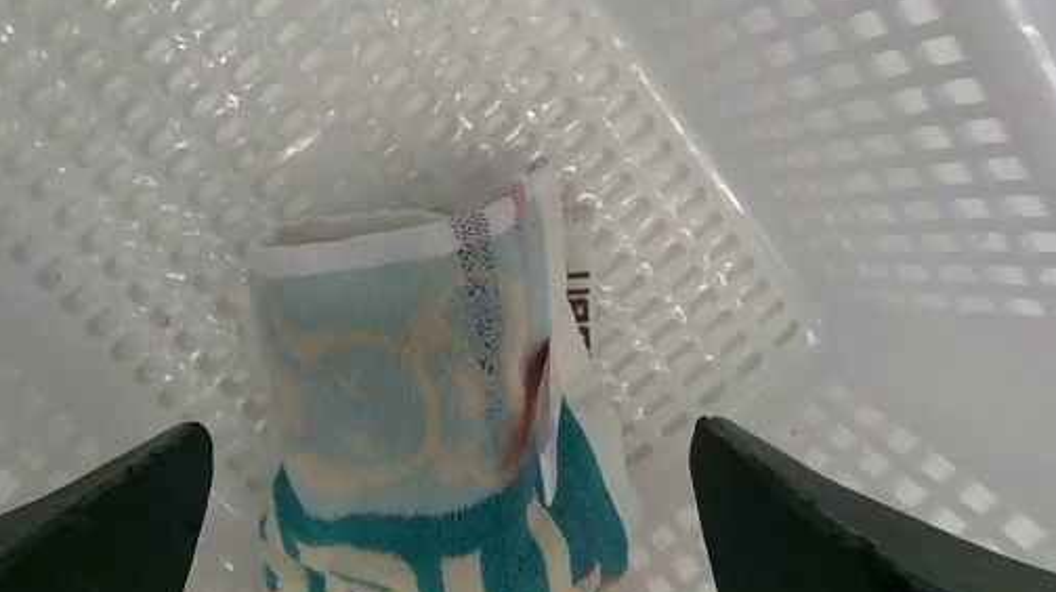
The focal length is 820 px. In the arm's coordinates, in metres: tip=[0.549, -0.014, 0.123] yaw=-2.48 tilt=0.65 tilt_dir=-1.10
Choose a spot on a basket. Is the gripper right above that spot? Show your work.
Basket: at (133, 24)
Going straight down, the gripper lands at: (441, 386)
Offset right in the image ≈ -0.075 m
Offset up in the image ≈ 0.078 m
Image right, in the arm's axes = (cos(yaw), sin(yaw)) = (cos(-2.48), sin(-2.48)) = (-0.789, -0.614)
Image up, in the arm's axes = (-sin(yaw), cos(yaw)) = (0.614, -0.789)
Move = offset right · image right + offset up · image up = -0.075 · (-0.789, -0.614) + 0.078 · (0.614, -0.789) = (0.107, -0.015) m
Goal = tip + move = (0.549, -0.014) + (0.107, -0.015) = (0.656, -0.029) m
Distance to move = √(0.107² + (-0.015)²) = 0.108 m
Lined up (within 0.02 m)? 0.108 ≥ 0.02, so no
